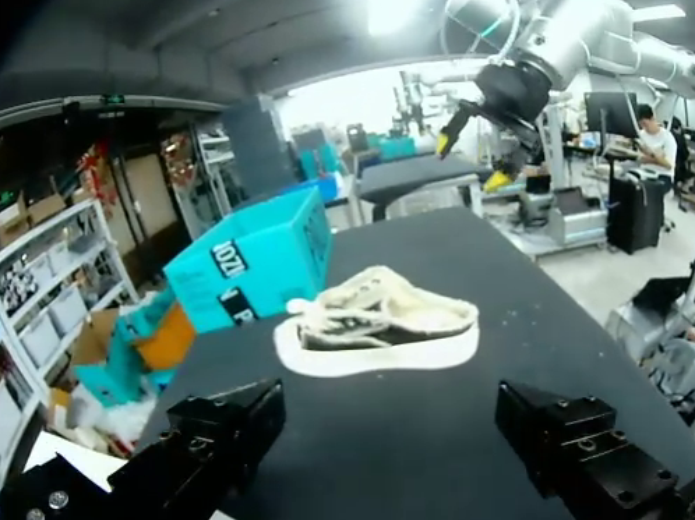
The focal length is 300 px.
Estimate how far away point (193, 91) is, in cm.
264.1
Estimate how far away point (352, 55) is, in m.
4.001
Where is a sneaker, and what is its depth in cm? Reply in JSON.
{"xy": [376, 322], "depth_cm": 30.7}
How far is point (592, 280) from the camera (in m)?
1.537
